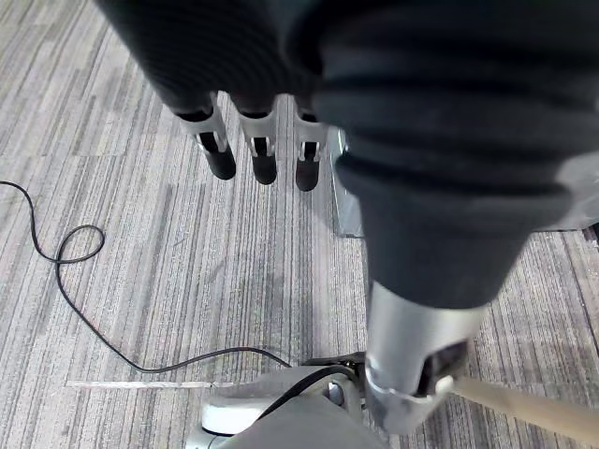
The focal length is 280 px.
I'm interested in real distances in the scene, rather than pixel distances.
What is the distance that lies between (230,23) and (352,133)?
39mm

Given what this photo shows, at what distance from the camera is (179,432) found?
0.445 m

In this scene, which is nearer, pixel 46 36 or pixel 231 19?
pixel 231 19

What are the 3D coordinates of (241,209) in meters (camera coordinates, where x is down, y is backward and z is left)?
(-0.049, -0.587, 0.136)

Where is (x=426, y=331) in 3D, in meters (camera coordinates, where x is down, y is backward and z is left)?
(0.032, -0.091, -0.039)

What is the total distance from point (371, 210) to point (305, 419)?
195 mm

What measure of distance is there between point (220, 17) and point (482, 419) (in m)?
0.606

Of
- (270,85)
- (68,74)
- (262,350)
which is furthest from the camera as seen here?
(68,74)

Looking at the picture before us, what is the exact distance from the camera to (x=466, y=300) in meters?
0.085

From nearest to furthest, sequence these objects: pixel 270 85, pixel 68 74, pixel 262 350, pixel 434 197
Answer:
pixel 434 197 < pixel 270 85 < pixel 262 350 < pixel 68 74

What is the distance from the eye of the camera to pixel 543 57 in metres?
0.062

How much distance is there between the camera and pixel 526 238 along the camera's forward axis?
79 mm

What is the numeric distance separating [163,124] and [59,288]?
0.405 metres

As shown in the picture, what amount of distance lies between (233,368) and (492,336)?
45.3 cm

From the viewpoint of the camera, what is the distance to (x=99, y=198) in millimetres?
597

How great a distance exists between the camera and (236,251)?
1.813 feet

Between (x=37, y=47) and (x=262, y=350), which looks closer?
(x=262, y=350)

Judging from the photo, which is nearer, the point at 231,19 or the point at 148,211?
the point at 231,19

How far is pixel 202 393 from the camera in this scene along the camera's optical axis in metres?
0.465

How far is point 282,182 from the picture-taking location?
61.0 cm

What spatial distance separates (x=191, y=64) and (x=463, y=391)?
1.485 feet

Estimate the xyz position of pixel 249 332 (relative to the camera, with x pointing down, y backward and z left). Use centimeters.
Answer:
(17.6, -50.0, 10.1)

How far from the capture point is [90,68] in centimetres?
74.5
